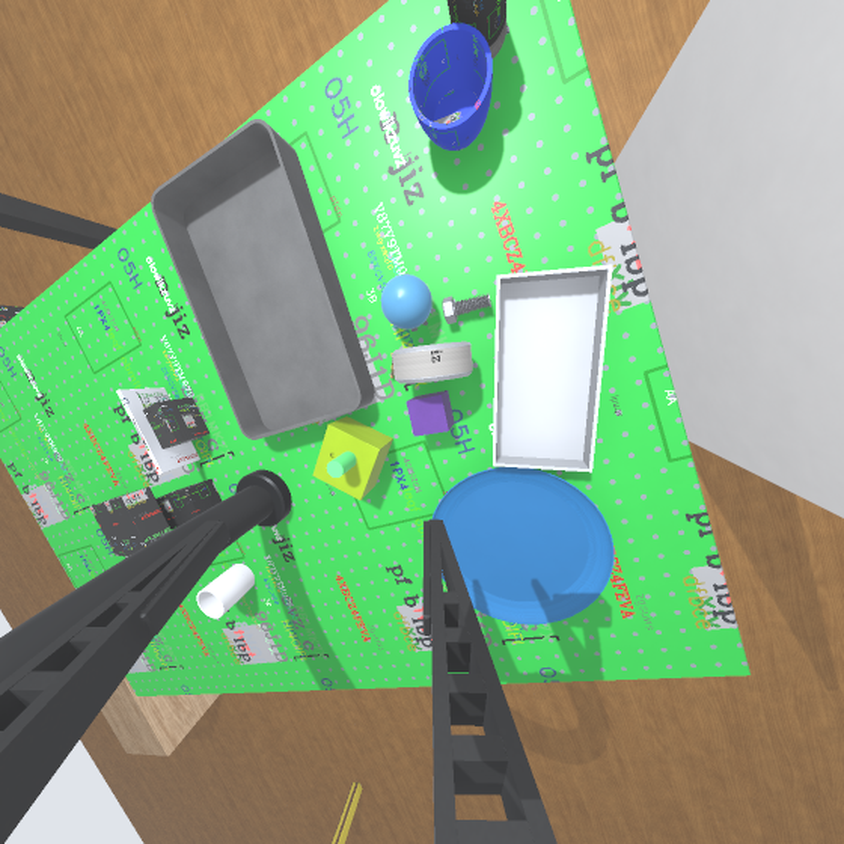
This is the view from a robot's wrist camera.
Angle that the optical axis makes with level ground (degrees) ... 70
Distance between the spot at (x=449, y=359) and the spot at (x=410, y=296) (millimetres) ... 80
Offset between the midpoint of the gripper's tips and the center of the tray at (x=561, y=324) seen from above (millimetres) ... 98
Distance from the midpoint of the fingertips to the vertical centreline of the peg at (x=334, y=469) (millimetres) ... 150
